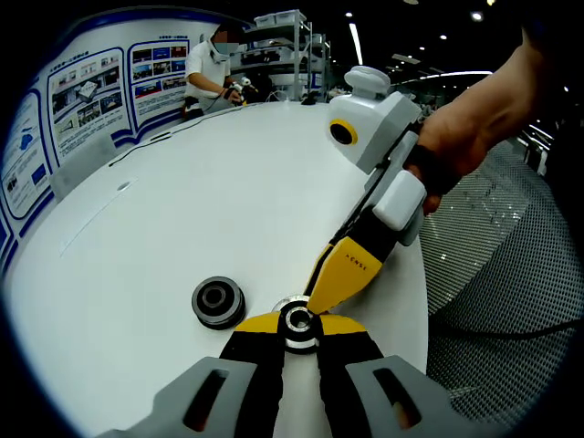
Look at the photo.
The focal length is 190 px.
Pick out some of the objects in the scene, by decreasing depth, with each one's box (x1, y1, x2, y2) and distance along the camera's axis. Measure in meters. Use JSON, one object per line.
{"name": "white storage box", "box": [311, 56, 324, 71], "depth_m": 2.438}
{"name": "white storage box", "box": [269, 73, 308, 87], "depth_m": 2.227}
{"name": "black round bearing", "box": [192, 276, 245, 330], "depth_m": 0.124}
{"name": "black round bearing", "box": [273, 296, 318, 354], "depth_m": 0.122}

